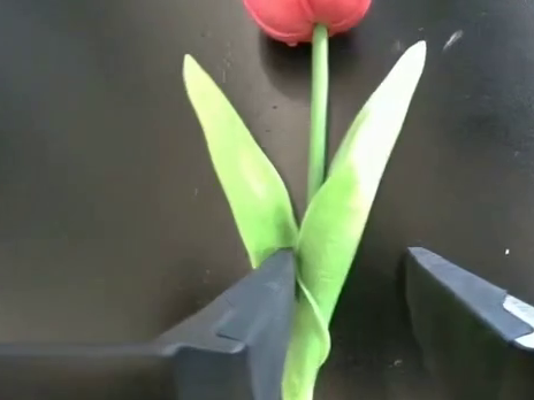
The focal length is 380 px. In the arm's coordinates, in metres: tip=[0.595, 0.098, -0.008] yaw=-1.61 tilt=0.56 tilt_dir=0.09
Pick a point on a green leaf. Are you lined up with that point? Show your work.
Green leaf: pixel (315, 264)
Spot straight below the gripper: (359, 266)
Offset right in the image ≈ -0.011 m
Offset up in the image ≈ 0.000 m
Image right, in the arm's axes = (cos(yaw), sin(yaw)) = (cos(-1.61), sin(-1.61)) = (-0.039, -0.999)
Image up, in the arm's axes = (-sin(yaw), cos(yaw)) = (0.999, -0.039)
Move = offset right × image right + offset up × image up = -0.011 × (-0.039, -0.999) + 0.000 × (0.999, -0.039) = (0.000, 0.011) m
Goal = tip + move = (0.595, 0.098) + (0.000, 0.011) = (0.595, 0.109) m
Length of the move = √(0.000² + 0.011²) = 0.011 m
Lined up (within 0.02 m)? 0.011 < 0.02, so yes
